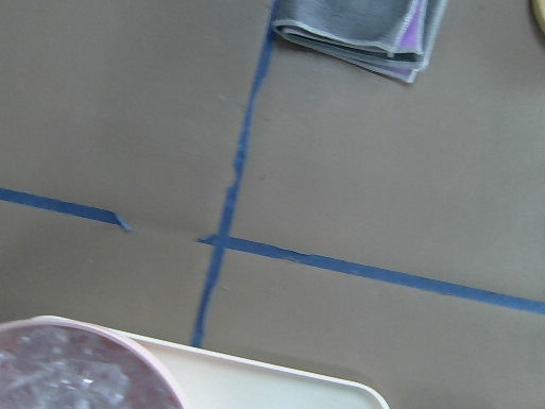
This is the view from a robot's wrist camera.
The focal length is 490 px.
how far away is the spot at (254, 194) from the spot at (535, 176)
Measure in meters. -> ~0.241 meters
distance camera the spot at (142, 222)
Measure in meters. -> ~0.403 meters
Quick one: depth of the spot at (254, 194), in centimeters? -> ~41.2 centimeters
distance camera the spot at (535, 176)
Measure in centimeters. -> ~43.1 centimeters
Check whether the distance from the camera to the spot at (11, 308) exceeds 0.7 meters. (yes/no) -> no
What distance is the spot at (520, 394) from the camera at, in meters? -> ~0.418 meters
